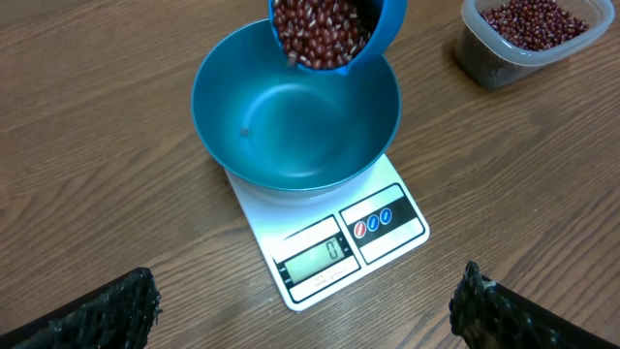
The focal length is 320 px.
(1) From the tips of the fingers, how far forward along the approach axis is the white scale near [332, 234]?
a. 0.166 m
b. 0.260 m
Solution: a
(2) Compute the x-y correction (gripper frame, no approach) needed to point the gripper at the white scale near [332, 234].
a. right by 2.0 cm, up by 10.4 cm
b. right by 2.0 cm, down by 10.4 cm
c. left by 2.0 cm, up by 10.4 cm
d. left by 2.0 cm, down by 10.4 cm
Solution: b
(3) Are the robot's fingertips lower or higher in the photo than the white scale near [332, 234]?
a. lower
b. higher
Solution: a
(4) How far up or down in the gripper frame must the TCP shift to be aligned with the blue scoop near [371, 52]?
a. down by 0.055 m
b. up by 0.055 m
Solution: b
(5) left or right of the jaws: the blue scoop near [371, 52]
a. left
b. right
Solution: b
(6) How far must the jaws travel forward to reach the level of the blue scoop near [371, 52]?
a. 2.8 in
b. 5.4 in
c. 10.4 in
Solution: b
